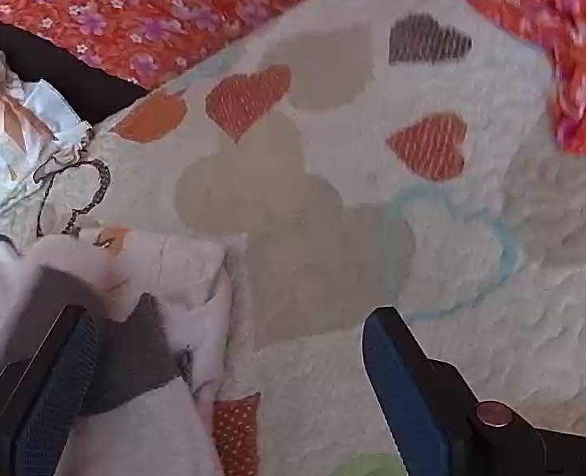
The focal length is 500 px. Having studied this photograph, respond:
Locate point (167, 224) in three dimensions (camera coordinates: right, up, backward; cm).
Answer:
(-9.8, 1.0, -37.9)

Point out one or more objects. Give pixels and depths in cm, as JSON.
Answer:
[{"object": "cream quilt", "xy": [519, 337], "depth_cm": 23.3}]

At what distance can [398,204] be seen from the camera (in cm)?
31.1

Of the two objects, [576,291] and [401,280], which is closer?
[576,291]

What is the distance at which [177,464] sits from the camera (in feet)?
0.729

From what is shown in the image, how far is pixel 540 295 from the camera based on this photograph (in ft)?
0.787

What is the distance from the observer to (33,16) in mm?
460

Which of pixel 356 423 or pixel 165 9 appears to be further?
pixel 165 9

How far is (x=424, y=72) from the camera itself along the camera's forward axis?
1.184ft

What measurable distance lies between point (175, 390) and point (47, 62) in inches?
17.17

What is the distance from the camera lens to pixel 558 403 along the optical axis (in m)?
0.204

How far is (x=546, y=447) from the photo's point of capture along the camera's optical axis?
73 mm

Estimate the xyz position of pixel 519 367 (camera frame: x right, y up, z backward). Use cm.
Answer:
(11.4, -6.7, -22.4)

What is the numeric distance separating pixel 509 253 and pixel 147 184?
0.298 m

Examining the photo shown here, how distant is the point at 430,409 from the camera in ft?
0.265

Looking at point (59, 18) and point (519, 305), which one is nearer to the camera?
point (519, 305)

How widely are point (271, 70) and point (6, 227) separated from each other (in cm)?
33.1

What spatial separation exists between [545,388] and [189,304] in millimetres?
210
